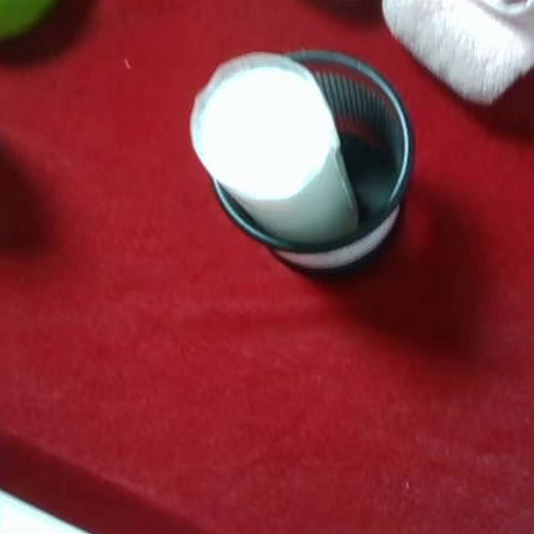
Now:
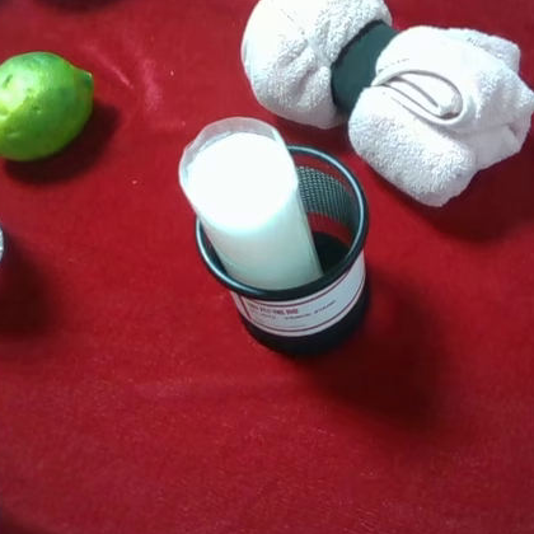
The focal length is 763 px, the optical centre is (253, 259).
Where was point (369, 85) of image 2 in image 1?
out of view
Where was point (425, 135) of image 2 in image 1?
[480, 22]
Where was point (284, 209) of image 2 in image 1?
[319, 174]
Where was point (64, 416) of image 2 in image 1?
[74, 343]
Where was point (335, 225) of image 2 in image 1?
[366, 131]
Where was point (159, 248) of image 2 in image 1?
[163, 150]
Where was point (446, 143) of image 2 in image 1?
[506, 34]
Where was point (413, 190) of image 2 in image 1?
[460, 85]
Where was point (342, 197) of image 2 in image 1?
[378, 105]
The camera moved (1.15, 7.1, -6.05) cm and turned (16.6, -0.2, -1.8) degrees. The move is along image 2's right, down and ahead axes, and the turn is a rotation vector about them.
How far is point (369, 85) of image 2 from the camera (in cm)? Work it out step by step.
In image 1: out of view, so can't triangulate
Depth: about 45.8 cm
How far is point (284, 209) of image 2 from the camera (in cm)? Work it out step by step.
In image 1: (319, 174)
Lens distortion: small
With the camera's turn undone = (319, 174) rotated by (-16.6, 0.2, 1.8) degrees = (322, 399)
Shift in y = 399 - 209 = 190 px
Pixels from centre = 399 - 259 = 140 px
Depth = (focal length * move down - pixels from centre * move ahead) / shift = (763 * 7.1 - 140 * (-6.05)) / 190 = (5417.3 - (-847)) / 190 = 6264.3 / 190 = 33.0 cm
